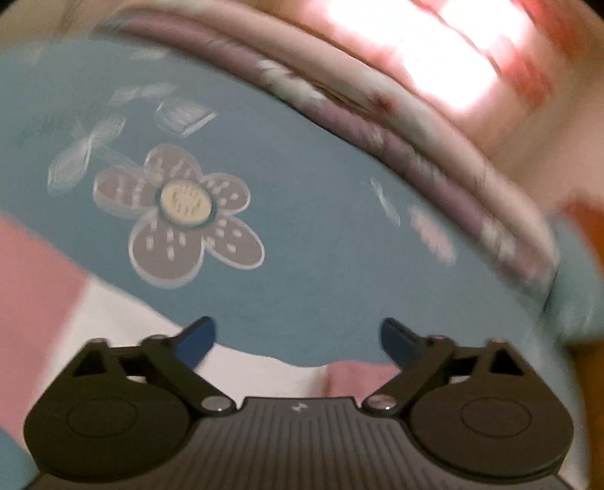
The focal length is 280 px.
> Tell me how far it is between the spot at (145, 140) and the blue bedsheet at pixel (321, 245). Reply in plain English.
Between the spot at (145, 140) and the blue bedsheet at pixel (321, 245), the distance is 23.0 centimetres.
> Tell me how far it is between the spot at (242, 164) and the spot at (92, 112). Reply in plain English.
Between the spot at (242, 164) and the spot at (92, 112), the distance is 21.1 centimetres.
> Tell me how far it is between the spot at (293, 322) and the spot at (454, 85). Reply in plain English.
Between the spot at (293, 322) and the spot at (454, 85), the distance is 216.3 centimetres.
> Tell me how far it is between the spot at (284, 239) and the spot at (207, 282). Reply in plain English.
Between the spot at (284, 239) and the spot at (207, 282), the distance is 10.0 centimetres.
> What's the distance to the blue bedsheet at pixel (321, 245) from the camera position? Reply in plain English.
Along the camera's viewing axis, the blue bedsheet at pixel (321, 245) is 30.4 centimetres out.
